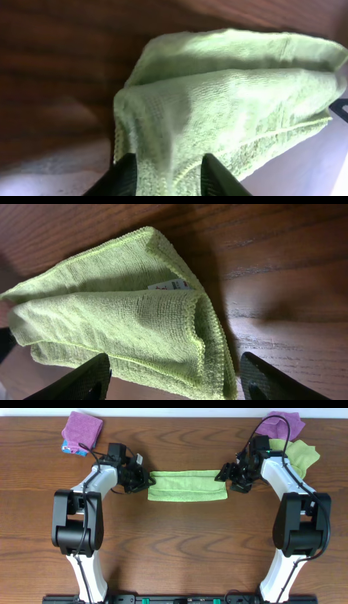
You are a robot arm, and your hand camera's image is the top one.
| hand-frame displacement to the cloth at [230, 102] | 41 mm right, 7 mm up, 45 mm forward |
